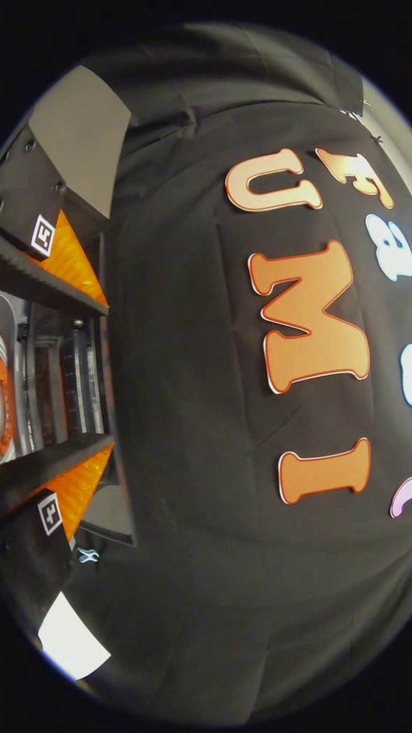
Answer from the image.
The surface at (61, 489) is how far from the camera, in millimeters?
The surface at (61, 489) appears at a camera distance of 77 millimetres.

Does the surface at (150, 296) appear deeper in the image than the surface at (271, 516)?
Yes

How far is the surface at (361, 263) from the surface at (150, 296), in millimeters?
The Euclidean distance from the surface at (361, 263) to the surface at (150, 296) measures 757 millimetres.

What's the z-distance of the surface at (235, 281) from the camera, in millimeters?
Relative to the camera, the surface at (235, 281) sits at a depth of 627 millimetres.

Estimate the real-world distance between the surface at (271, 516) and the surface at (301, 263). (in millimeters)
The estimated distance from the surface at (301, 263) to the surface at (271, 516) is 734 millimetres.

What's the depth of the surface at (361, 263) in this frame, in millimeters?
The surface at (361, 263) sits 500 millimetres from the camera.

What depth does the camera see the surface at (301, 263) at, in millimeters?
From the viewpoint of this photo, the surface at (301, 263) is 559 millimetres away.

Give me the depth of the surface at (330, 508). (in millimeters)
The distance between the lens and the surface at (330, 508) is 526 millimetres.

